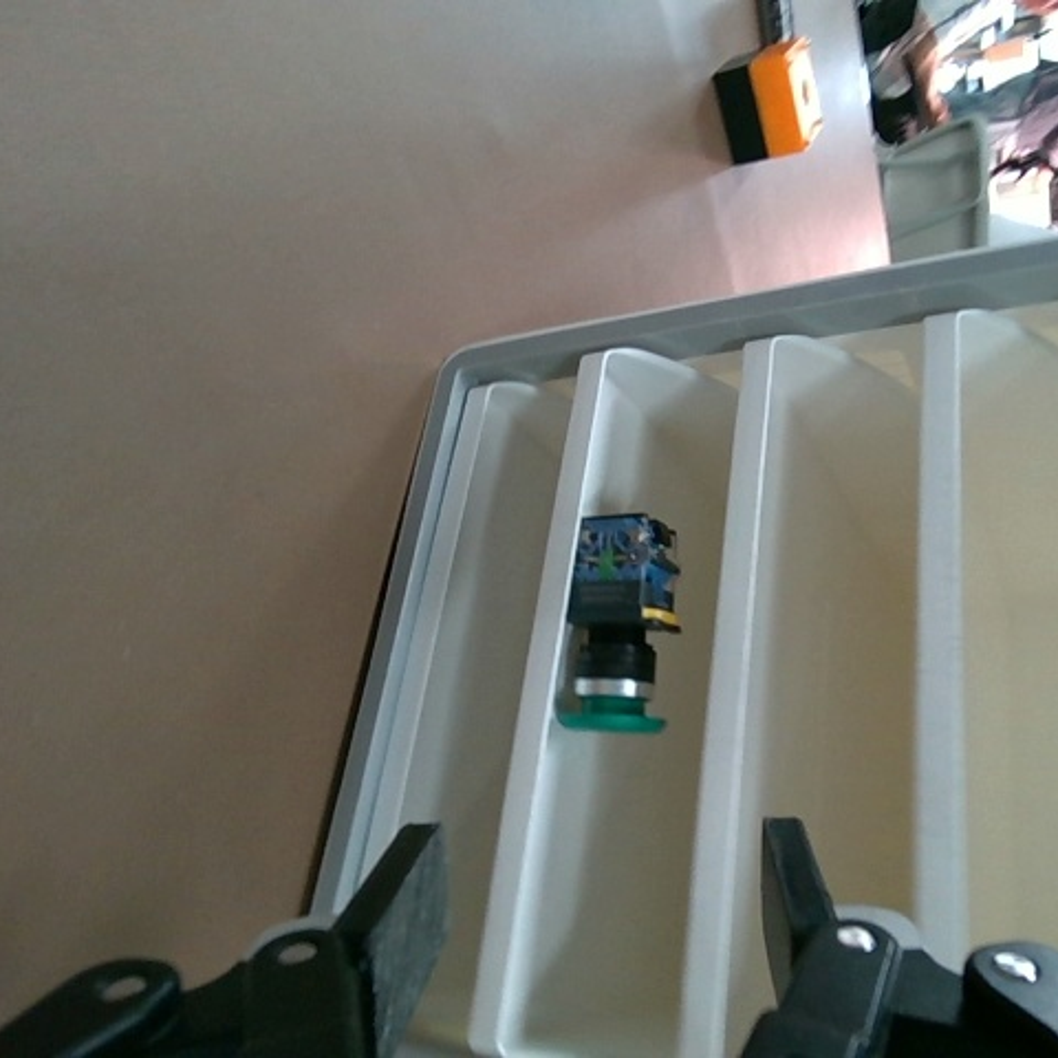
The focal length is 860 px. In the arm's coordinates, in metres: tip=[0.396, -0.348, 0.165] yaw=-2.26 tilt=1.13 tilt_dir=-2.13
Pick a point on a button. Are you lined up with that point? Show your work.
Button: at (613, 629)
Spot straight below the gripper: (75, 776)
Gap right in the image: about 0.125 m
Gap up in the image: about 0.033 m
Image right, in the arm's axes = (cos(yaw), sin(yaw)) = (cos(-2.26), sin(-2.26)) = (-0.636, -0.772)
Image up, in the arm's axes = (-sin(yaw), cos(yaw)) = (0.772, -0.636)
Move = gap right * image right + gap up * image up = 0.125 * (-0.636, -0.772) + 0.033 * (0.772, -0.636) = (-0.054, -0.117) m
Target = tip + move = (0.396, -0.348) + (-0.054, -0.117) = (0.342, -0.465) m
Distance to move = sqrt((-0.054)^2 + (-0.117)^2) = 0.129 m
Lined up (within 0.02 m)? 0.129 >= 0.02, so no
